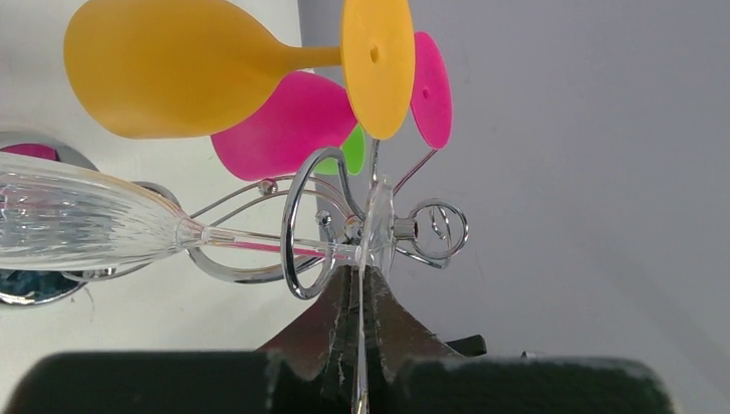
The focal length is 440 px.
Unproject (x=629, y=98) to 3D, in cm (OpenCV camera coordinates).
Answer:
(44.1, -18.0, 72.4)

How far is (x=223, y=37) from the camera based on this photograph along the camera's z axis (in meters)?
0.213

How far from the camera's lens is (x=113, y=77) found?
22.4 cm

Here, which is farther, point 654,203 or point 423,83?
point 654,203

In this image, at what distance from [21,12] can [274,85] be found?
30.8 cm

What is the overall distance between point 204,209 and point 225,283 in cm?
11.4

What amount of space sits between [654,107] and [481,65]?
29.2 cm

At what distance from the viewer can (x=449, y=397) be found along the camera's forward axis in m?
0.031

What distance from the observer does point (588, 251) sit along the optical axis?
2.610ft

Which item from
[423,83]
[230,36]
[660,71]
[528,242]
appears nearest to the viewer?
[230,36]

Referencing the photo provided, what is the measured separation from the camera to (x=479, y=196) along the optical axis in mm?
839

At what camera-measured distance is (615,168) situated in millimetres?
752

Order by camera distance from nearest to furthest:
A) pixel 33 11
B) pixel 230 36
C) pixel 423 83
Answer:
pixel 230 36, pixel 423 83, pixel 33 11

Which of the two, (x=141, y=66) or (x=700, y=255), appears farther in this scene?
(x=700, y=255)

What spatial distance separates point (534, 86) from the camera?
0.768m

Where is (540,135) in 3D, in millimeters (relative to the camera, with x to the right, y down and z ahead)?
(315, -128, 781)

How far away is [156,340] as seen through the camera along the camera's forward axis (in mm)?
496

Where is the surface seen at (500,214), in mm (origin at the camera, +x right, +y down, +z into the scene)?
(260, 15, 833)

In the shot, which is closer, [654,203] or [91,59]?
[91,59]

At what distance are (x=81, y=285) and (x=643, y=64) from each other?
2.749 feet

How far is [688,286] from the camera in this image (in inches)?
29.58

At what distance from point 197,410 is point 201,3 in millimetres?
232

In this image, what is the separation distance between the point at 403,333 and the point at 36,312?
0.421 meters
